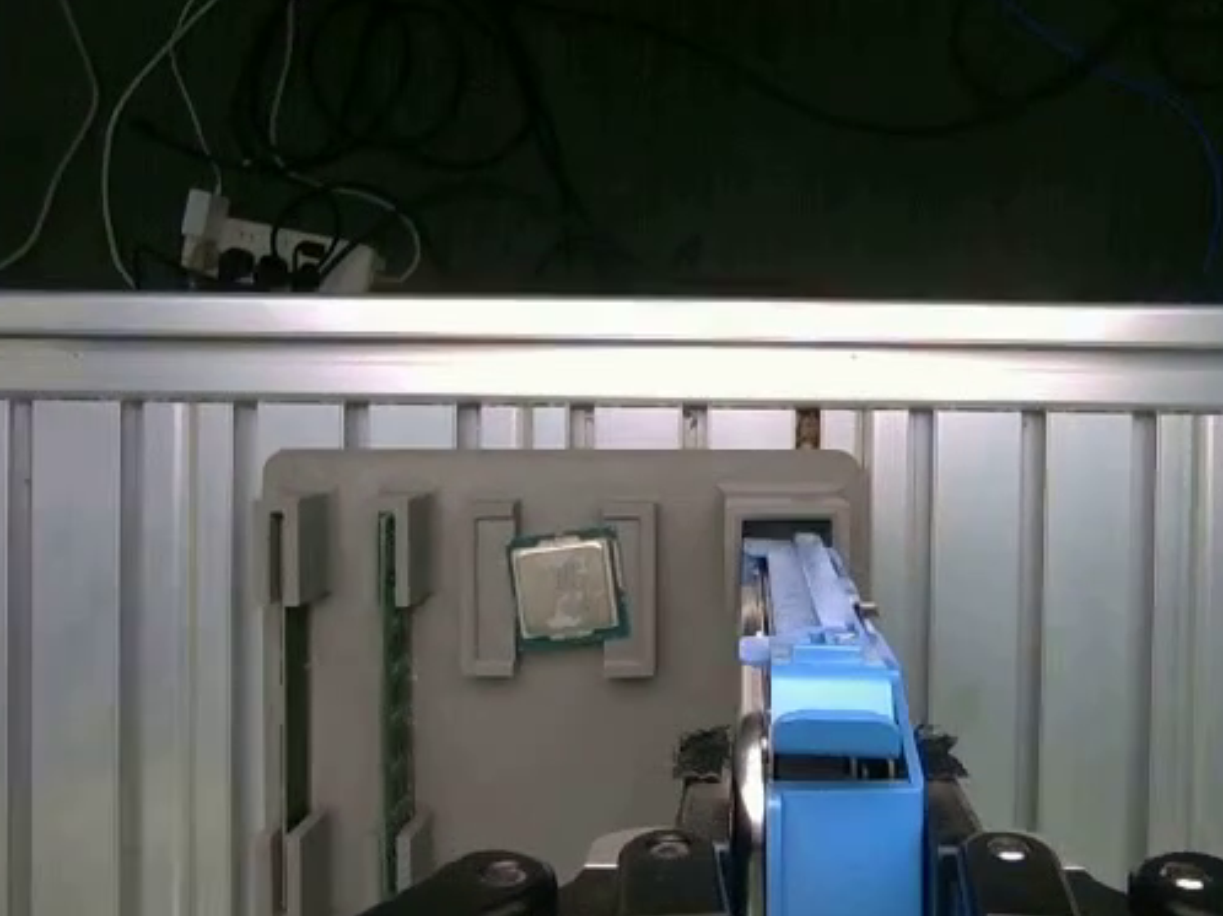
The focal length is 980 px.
Planning a pinch grasp on the processor chip near <568, 593>: how wide is it? Roughly is fine. I'd put it at 0.04 m.
Give me the range from the camera to the power strip near <214, 232>. Roughly is fine. I'd say 1.14 m.
